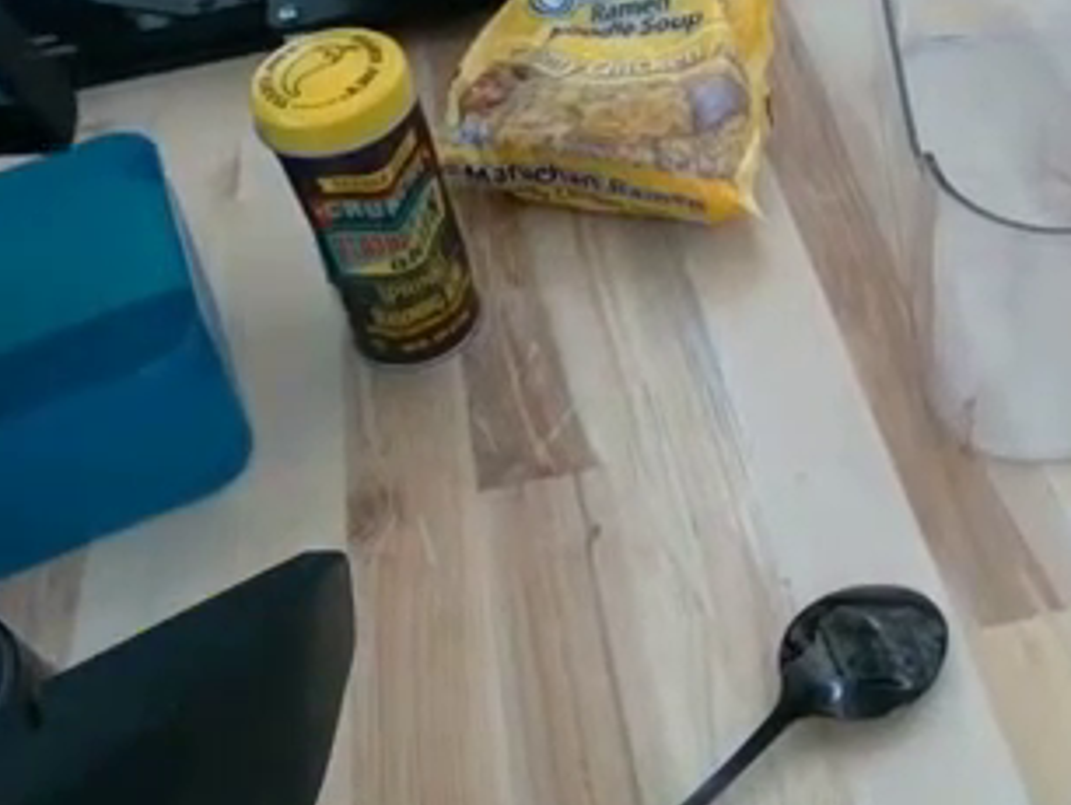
Claim one: the yellow ramen soup packet at (607, 106) is longer than the lid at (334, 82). Claim two: the yellow ramen soup packet at (607, 106) is shorter than the lid. Which one can be accepted, claim two or claim one?
A: claim two
B: claim one
B
With a close-up lens at one fixed working distance, which of the lid or the yellow ramen soup packet at (607, 106) would take less scanning to image completely?
A: the lid
B: the yellow ramen soup packet
A
To centre the lid, which direction would be productive to pan, right or left?
A: left
B: right
A
Knock the yellow ramen soup packet at (607, 106) into the lid: which way does the lid go on camera, right or left?
A: right
B: left
B
